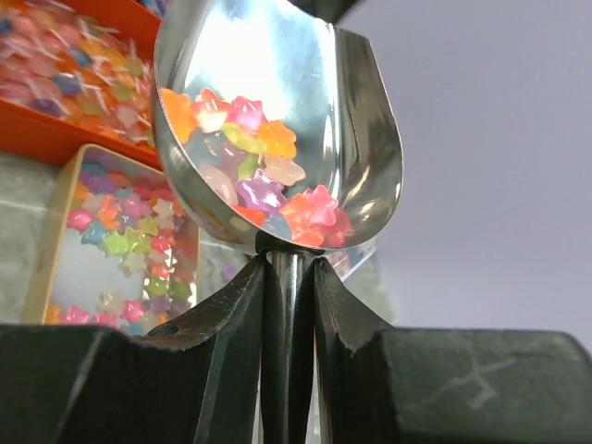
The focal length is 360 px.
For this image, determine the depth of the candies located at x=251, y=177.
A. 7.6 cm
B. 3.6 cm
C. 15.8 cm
C.

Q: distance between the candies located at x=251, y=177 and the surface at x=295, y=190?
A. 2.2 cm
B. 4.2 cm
A.

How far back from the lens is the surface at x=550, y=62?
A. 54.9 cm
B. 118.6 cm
A.

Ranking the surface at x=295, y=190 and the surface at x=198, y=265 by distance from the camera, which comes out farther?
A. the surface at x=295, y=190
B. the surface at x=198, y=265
B.

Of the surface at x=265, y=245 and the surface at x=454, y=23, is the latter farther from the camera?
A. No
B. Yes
B.

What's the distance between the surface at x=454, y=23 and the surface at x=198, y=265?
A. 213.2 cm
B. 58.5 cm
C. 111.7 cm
B.

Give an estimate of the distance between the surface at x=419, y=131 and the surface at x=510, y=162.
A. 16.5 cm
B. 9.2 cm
A.

